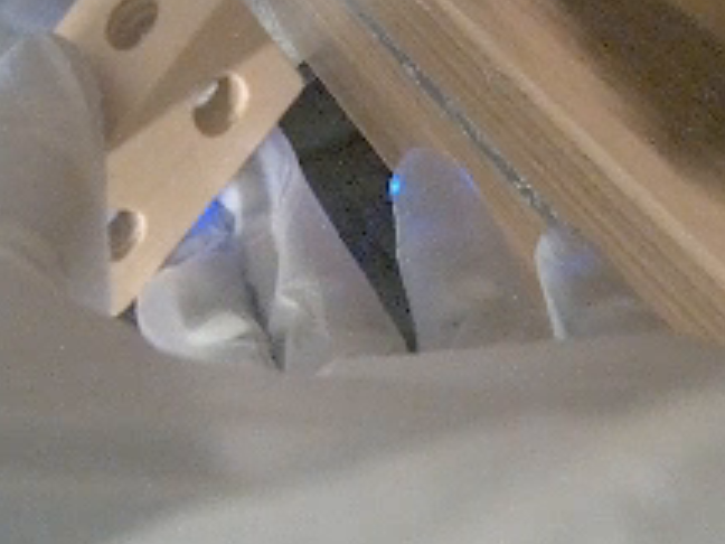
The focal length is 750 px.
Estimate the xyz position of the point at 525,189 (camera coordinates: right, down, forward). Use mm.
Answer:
(75, -34, 352)

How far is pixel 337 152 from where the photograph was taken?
0.756 metres

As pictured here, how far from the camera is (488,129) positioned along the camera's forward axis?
0.348 m

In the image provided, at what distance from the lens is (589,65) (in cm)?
22.3

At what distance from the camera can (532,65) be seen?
0.258m

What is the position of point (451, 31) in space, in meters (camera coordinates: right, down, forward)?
(0.036, -0.090, 0.317)

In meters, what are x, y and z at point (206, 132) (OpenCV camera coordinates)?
(-0.027, -0.022, 0.129)

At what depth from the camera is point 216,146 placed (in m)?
0.130

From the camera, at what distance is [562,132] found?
271 millimetres

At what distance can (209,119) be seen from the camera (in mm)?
129

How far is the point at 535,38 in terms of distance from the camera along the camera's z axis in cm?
24.5

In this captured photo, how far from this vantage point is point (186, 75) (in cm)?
12.4

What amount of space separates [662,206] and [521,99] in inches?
3.02
